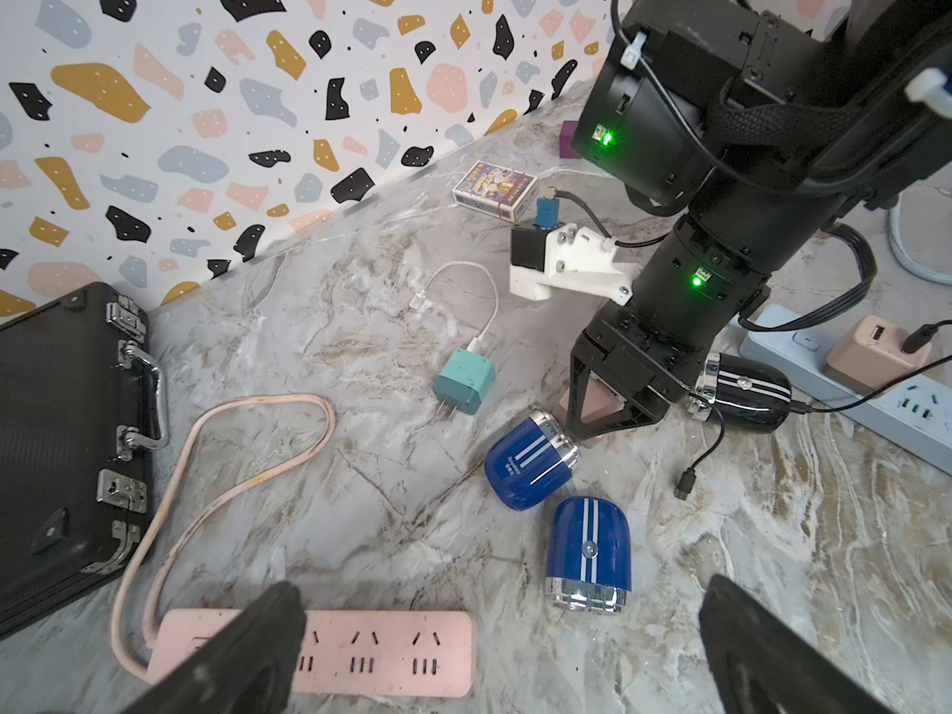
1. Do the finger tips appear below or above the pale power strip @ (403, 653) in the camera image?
In the camera image, the finger tips are above the pale power strip @ (403, 653).
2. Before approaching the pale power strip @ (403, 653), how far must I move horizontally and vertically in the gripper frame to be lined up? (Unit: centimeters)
It's 6.3 centimeters left and 18.0 centimeters down.
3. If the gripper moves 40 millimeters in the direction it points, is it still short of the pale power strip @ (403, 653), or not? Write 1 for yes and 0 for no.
1
